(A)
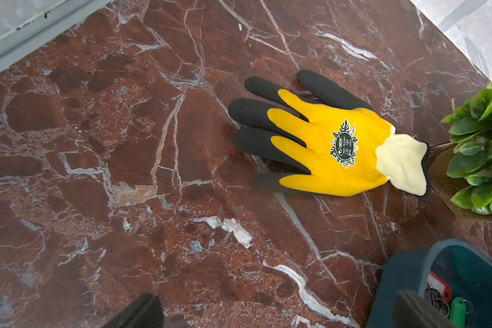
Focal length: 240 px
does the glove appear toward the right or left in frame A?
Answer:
Right
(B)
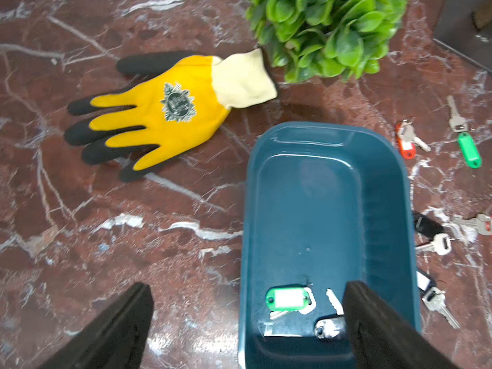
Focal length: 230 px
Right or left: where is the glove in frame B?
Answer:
Left
